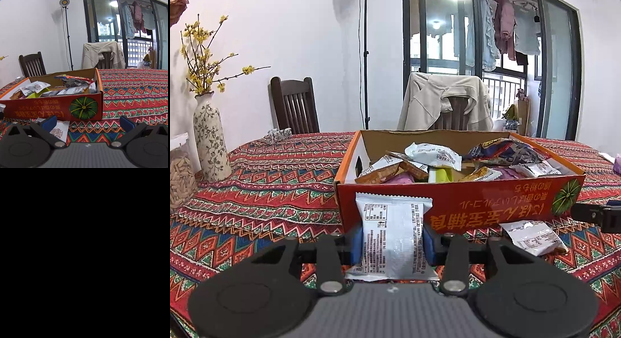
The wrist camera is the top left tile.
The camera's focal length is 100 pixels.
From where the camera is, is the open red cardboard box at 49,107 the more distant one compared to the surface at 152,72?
No.
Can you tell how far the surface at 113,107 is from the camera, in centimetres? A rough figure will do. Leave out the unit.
24
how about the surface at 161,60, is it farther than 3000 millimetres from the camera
No.
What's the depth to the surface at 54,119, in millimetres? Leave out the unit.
118
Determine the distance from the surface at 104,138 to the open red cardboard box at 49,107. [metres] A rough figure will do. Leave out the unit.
0.13
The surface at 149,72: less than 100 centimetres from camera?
Yes.
